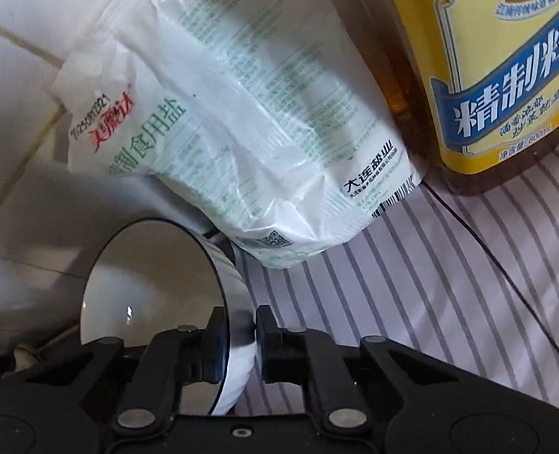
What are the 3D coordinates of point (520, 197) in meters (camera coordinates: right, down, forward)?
(0.097, -0.012, 0.118)

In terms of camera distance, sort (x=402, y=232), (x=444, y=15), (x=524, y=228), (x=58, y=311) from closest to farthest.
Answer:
(x=444, y=15) → (x=524, y=228) → (x=402, y=232) → (x=58, y=311)

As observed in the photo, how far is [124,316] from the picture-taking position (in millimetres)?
169

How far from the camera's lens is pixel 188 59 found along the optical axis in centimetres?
10.5

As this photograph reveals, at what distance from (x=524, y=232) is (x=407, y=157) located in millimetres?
58

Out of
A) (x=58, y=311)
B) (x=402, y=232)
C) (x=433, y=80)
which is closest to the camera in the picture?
(x=433, y=80)

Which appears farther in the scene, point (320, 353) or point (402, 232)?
point (402, 232)

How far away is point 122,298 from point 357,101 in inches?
5.74

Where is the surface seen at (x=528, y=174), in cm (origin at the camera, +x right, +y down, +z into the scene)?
(10.1, -2.1, 11.8)

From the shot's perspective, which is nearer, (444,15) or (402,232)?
(444,15)

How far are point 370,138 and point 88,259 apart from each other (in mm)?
204

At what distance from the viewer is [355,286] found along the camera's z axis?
0.148 meters

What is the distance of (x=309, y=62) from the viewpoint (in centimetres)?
11.4

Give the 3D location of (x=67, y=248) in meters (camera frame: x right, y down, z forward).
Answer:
(-0.144, 0.014, 0.212)

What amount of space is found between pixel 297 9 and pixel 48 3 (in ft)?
0.295

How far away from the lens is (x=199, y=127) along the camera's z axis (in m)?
0.111

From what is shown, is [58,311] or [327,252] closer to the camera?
[327,252]

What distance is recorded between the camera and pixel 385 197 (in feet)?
0.478

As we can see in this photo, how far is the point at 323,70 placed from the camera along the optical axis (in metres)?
0.117

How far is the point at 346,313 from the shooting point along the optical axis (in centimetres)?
14.7

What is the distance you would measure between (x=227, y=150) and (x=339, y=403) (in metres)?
0.087

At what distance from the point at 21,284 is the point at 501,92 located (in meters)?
0.312

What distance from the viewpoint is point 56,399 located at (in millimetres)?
52
